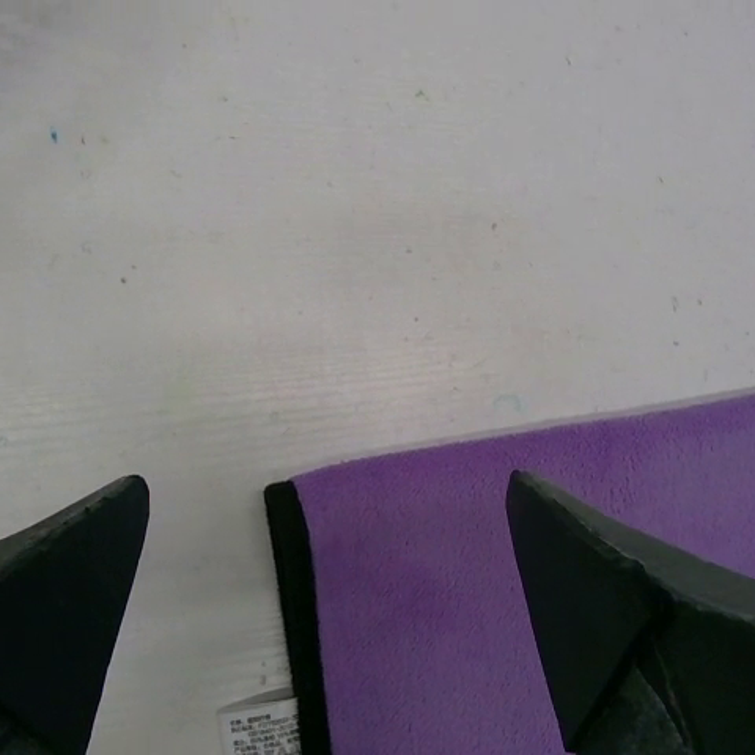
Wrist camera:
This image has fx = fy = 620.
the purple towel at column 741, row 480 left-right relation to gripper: Right.
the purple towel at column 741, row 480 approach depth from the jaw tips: 79 mm.
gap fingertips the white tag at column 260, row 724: 129 mm.
